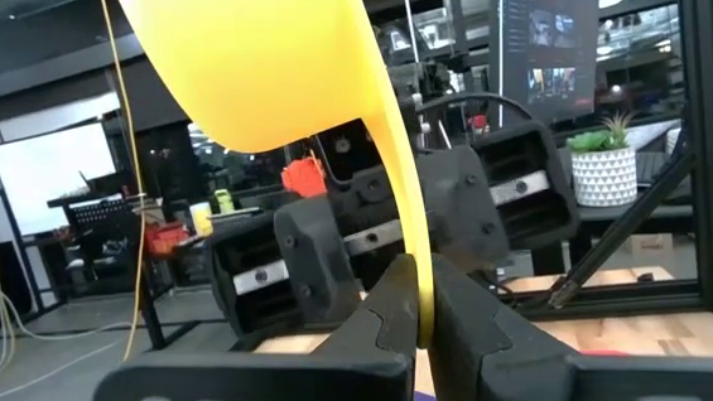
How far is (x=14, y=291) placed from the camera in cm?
422.7

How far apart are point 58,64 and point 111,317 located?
240.9 centimetres

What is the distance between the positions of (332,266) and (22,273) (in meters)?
5.306

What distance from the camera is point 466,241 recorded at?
191 millimetres

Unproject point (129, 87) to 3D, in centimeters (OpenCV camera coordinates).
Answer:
(-208.0, -103.8, 383.3)

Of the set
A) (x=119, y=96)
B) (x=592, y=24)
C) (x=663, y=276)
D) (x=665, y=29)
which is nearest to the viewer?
(x=663, y=276)

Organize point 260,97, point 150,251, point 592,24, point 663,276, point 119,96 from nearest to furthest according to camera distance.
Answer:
point 260,97, point 663,276, point 592,24, point 150,251, point 119,96

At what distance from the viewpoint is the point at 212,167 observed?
3.850 metres

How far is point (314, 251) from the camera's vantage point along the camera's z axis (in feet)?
0.641

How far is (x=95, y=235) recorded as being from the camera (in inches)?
92.81

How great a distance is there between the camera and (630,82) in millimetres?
3205

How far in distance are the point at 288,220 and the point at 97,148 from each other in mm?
4335

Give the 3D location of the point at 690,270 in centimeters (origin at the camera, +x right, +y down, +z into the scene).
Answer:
(54.9, 11.5, 63.5)

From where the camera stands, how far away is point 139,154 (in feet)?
12.976

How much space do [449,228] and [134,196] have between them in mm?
2414

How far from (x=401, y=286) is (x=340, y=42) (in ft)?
0.183

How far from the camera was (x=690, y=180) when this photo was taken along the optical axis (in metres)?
0.523

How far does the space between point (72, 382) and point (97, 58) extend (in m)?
2.784

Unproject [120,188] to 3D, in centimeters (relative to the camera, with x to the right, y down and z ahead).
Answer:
(-126.9, -6.5, 225.9)

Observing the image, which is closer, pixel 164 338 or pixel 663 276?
pixel 663 276

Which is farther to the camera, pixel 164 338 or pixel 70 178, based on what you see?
pixel 70 178

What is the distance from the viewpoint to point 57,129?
3.981m
